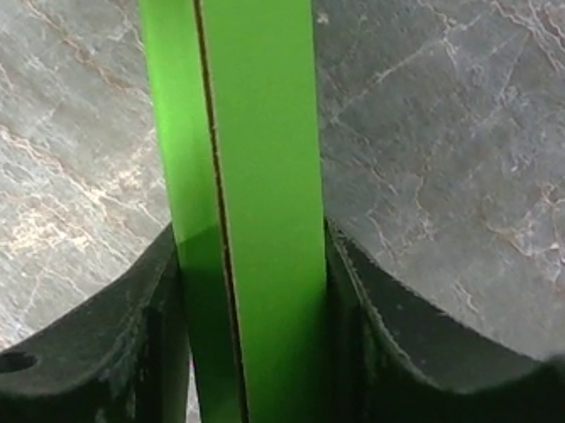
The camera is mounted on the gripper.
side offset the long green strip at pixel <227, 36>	left 0.003 meters
